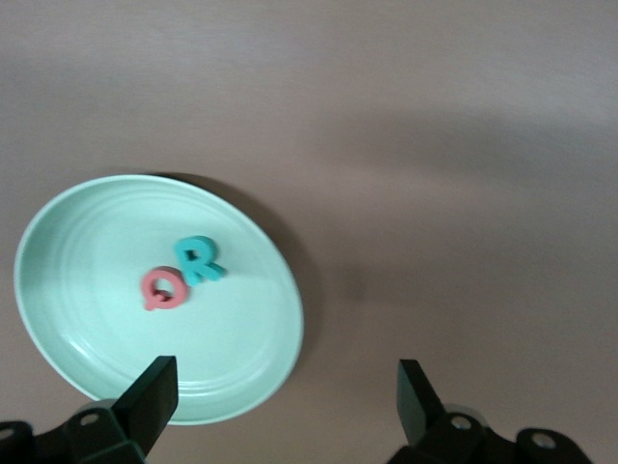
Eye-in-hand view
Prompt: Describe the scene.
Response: A round, pale green plate sits on a plain greyish-brown surface with two small letter shapes on it, a pink Q and a teal R. Two black gripper fingers reach in from the bottom edge. The right side of the surface is empty apart from soft shadows.

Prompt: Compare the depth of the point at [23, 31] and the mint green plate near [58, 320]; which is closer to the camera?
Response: The point at [23, 31] sits closer.

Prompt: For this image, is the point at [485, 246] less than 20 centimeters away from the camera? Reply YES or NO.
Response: NO

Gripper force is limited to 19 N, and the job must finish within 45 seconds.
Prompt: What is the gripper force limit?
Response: 19 N

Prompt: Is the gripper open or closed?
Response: Open

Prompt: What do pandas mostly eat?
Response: Bamboo

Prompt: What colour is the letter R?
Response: Teal blue

